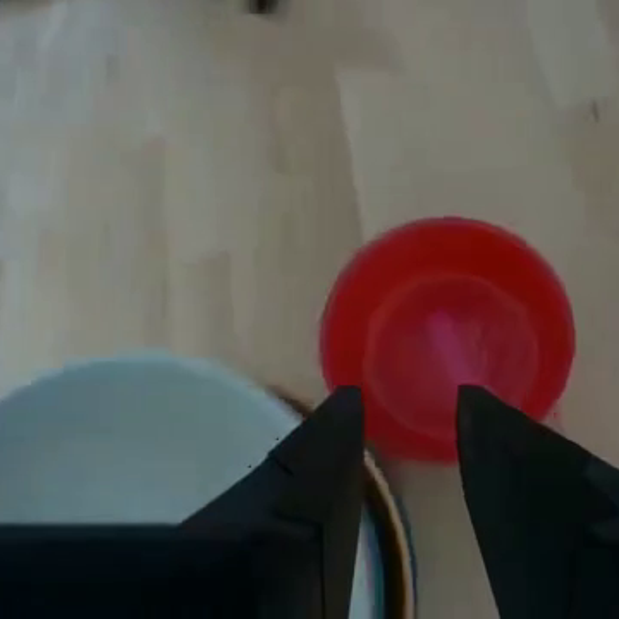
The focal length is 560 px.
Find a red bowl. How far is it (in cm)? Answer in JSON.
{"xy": [447, 312], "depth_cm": 31.2}
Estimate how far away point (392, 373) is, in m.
0.307
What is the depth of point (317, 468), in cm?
7.1
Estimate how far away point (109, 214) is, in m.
0.389
